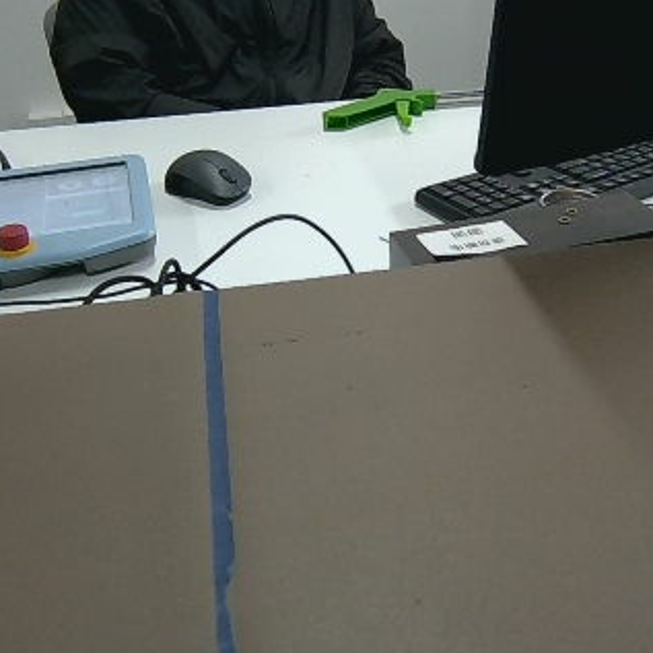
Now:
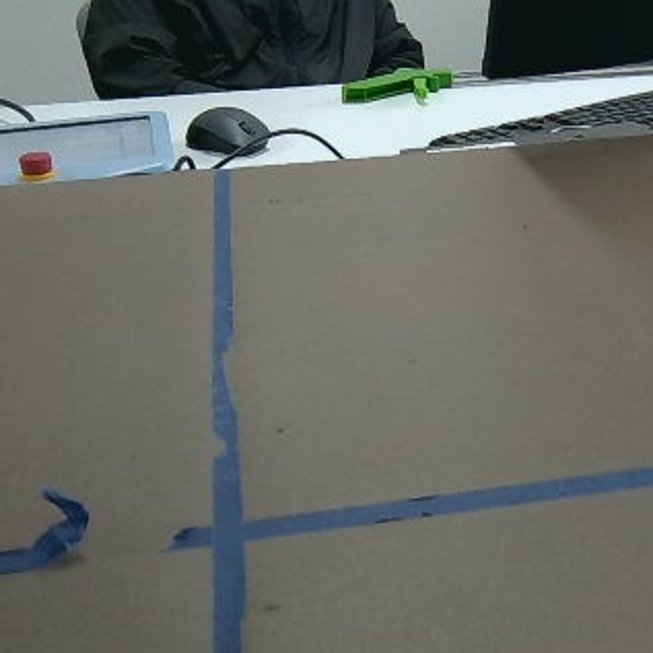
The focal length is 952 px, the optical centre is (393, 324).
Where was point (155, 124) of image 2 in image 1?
[133, 173]
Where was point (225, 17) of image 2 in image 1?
[199, 26]
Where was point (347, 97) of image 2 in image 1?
[328, 125]
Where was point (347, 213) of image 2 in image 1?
[342, 362]
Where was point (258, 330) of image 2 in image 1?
[260, 551]
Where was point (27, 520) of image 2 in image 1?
out of view
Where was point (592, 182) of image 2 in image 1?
[590, 314]
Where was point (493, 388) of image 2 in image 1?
[503, 644]
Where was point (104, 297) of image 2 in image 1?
[98, 498]
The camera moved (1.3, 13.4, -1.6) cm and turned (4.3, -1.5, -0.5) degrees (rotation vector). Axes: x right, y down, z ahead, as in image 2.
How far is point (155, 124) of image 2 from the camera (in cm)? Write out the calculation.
In image 1: (133, 173)
Lens distortion: small
With the camera's turn undone = (133, 173) rotated by (-4.3, 1.5, 0.5) degrees = (163, 244)
Disparity in y = 244 − 124 = 120 px
Pixels from centre = 244 − 324 = -80 px
Depth = (focal length × move down − pixels from centre × move ahead) / disparity = (952 × 13.4 − (-80) × (-1.6)) / 120 = (12756.8 − 128) / 120 = 12628.8 / 120 = 105.2 cm
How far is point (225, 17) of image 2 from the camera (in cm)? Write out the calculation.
In image 1: (199, 26)
Lens distortion: small
With the camera's turn undone = (199, 26) rotated by (-4.3, 1.5, 0.5) degrees = (231, 103)
Disparity in y = 103 − 17 = 86 px
Pixels from centre = 103 − 324 = -221 px
Depth = (focal length × move down − pixels from centre × move ahead) / disparity = (952 × 13.4 − (-221) × (-1.6)) / 86 = (12756.8 − 353.6) / 86 = 12403.2 / 86 = 144.2 cm
